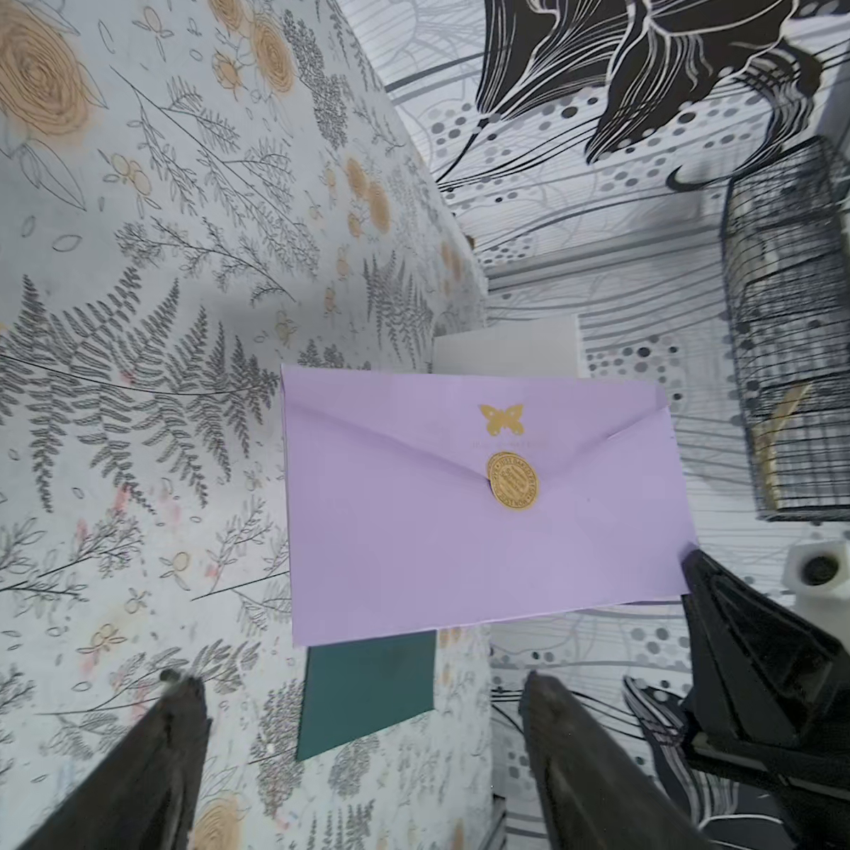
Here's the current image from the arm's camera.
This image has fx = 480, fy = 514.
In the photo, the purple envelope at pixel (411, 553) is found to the right of the gripper.
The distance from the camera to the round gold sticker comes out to 23.4cm.
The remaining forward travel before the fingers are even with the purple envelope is 10.0cm.
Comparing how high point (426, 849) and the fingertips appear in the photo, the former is lower.
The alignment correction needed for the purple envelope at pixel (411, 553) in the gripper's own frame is 2.4cm right and 5.1cm down.
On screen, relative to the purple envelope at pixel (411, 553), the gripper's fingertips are lower.
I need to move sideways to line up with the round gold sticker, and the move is 7.8cm right.
